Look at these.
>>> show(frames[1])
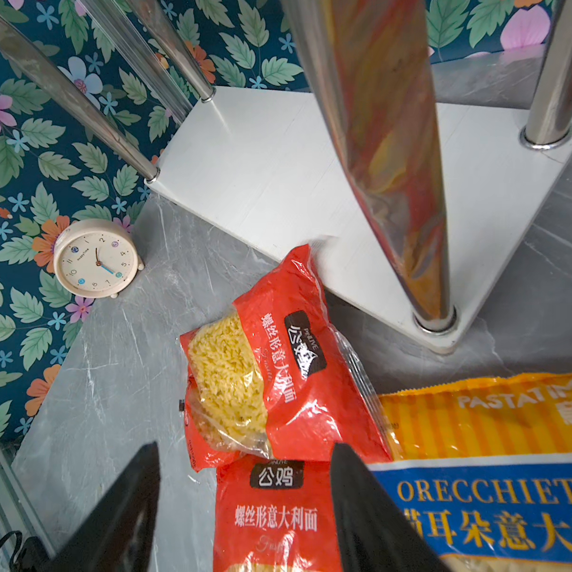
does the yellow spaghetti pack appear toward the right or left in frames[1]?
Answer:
Right
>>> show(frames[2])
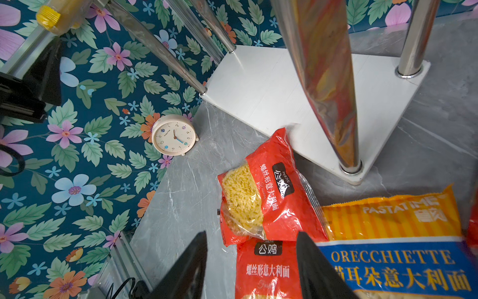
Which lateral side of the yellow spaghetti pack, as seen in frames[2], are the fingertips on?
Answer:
Left
